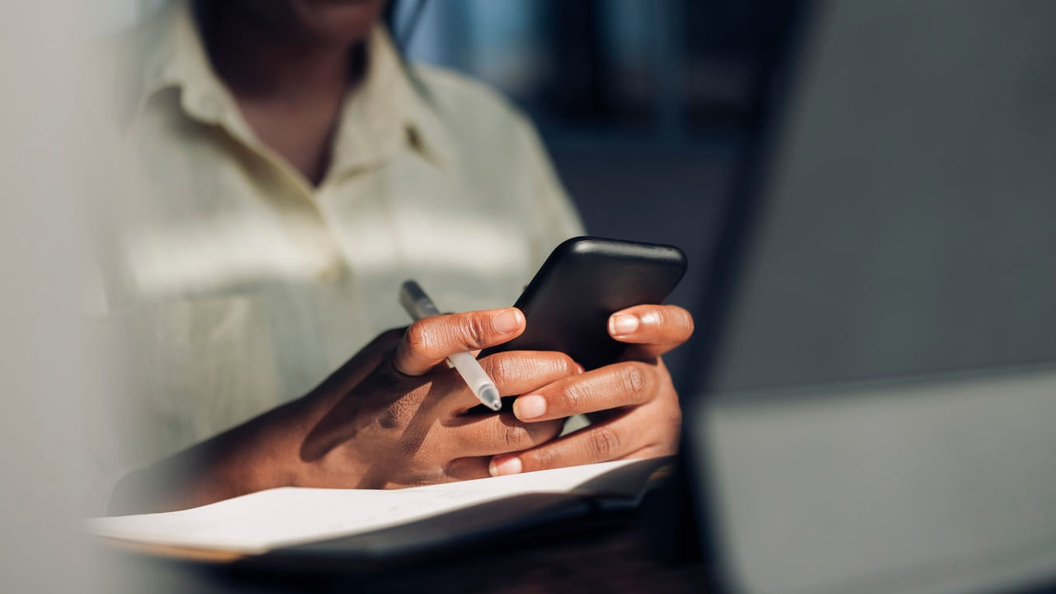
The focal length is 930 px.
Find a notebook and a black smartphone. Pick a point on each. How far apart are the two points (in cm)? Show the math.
Notebook: pixel (385, 508), depth ≈ 43.2 cm
Black smartphone: pixel (592, 296), depth ≈ 43.5 cm
Offset across the image ≈ 13.7 cm
Depth offset = 43.5 − 43.2 = 0.3 cm
Straight-line distance = √(offset across the image² + depth offset²) = √(13.7² + 0.3²) = 13.7 cm
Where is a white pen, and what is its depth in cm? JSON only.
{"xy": [456, 360], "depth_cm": 42.9}
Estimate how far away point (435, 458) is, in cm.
44.2
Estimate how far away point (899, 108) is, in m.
0.437
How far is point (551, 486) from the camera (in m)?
0.444
